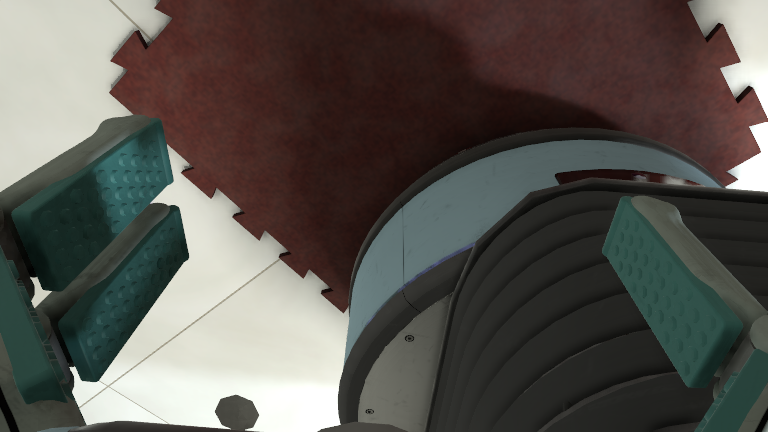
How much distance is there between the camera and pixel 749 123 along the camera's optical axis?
1.828 ft

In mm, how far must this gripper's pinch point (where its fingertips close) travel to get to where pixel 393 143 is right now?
466

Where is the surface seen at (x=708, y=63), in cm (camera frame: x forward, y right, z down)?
(52.4, 35.7, -16.8)

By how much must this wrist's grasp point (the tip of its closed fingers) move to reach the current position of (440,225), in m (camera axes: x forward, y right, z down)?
(0.311, 0.050, 0.011)

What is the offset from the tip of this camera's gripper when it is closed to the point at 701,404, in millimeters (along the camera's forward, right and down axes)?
(63, 128, 80)

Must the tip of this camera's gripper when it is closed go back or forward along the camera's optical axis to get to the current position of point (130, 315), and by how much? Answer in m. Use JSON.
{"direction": "back", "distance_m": 0.018}

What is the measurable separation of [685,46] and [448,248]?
1.183 ft

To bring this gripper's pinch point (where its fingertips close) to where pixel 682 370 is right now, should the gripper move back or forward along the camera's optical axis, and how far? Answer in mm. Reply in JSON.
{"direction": "back", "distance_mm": 36}

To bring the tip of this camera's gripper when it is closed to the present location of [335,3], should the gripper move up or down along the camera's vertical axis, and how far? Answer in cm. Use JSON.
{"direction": "up", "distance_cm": 22.5}

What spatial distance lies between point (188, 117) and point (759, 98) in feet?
2.219

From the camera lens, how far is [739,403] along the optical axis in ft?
0.234

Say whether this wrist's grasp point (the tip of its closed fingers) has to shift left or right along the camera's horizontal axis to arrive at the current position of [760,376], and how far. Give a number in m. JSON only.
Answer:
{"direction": "right", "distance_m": 0.058}

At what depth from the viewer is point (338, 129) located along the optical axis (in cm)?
58.4

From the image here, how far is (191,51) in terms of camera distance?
1.783ft

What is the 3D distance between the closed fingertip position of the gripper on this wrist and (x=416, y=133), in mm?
462

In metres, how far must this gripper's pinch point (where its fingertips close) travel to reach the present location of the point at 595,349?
0.150

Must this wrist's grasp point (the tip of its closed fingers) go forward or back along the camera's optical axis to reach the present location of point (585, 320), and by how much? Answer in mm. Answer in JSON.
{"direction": "forward", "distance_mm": 113}

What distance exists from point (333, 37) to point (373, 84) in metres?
0.068

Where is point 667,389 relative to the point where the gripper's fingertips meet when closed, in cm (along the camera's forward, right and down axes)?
(6.6, 11.6, 7.5)

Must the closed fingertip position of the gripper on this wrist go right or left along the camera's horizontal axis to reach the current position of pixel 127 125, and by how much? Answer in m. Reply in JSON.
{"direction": "left", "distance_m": 0.063}
